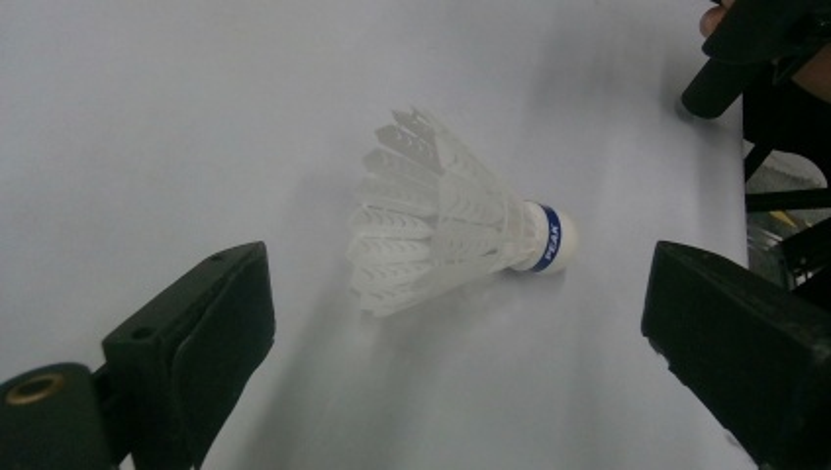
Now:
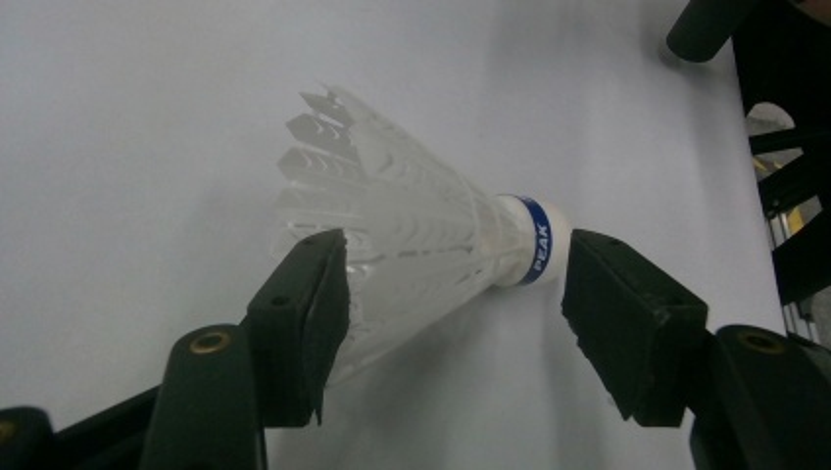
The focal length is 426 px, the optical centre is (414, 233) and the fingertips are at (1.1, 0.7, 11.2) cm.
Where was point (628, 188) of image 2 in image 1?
[634, 213]
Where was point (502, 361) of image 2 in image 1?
[514, 327]
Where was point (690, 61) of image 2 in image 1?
[701, 117]
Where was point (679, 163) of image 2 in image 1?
[680, 199]
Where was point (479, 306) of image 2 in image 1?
[500, 284]
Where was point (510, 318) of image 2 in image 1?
[524, 297]
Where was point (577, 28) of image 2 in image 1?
[607, 78]
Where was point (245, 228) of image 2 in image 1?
[331, 204]
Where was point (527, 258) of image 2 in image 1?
[540, 249]
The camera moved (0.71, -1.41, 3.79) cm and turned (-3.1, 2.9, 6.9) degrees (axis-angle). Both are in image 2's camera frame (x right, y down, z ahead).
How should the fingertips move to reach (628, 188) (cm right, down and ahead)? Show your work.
In image 1: (634, 213)
Lens distortion: small
With the camera's turn undone = (634, 213) rotated by (3.1, -2.9, -6.9) degrees = (603, 166)
Disparity in x = 603 - 628 = -25 px
Pixels from centre = 603 - 414 = 189 px
Depth = (focal length * move right - pixels from centre * move ahead) / disparity = (426 * 0.71 - 189 * 3.79) / (-25) = (302.46 - 716.31) / (-25) = -413.85 / (-25) = 16.6 cm
Right of the camera = (x - centre x) * depth / focal length = (628 - 414) * 16.6 / 426 = 8.3 cm
Down from the camera = (y - centre y) * depth / focal length = (188 - 233) * 16.6 / 426 = -1.8 cm
From the fingertips = (right, down, depth) - fingertips = (8.3, -1.8, 16.6) - (1.1, 0.7, 11.2) = (7.2, -2.5, 5.4) cm
Is that point where the fingertips would close? no
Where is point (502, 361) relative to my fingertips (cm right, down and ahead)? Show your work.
In image 1: (514, 327)
Lens distortion: small
With the camera's turn undone = (514, 327) rotated by (3.1, -2.9, -6.9) degrees = (500, 291)
Disparity in y = 291 - 361 = -70 px
Pixels from centre = 291 - 233 = 58 px
Depth = (focal length * move down - pixels from centre * move ahead) / disparity = (426 * (-1.41) - 58 * 3.79) / (-70) = (-600.66 - 219.82) / (-70) = -820.48 / (-70) = 11.7 cm
Right of the camera = (x - centre x) * depth / focal length = (502 - 414) * 11.7 / 426 = 2.4 cm
Down from the camera = (y - centre y) * depth / focal length = (361 - 233) * 11.7 / 426 = 3.5 cm
From the fingertips = (right, down, depth) - fingertips = (2.4, 3.5, 11.7) - (1.1, 0.7, 11.2) = (1.3, 2.8, 0.5) cm
Is that point where the fingertips would close? no
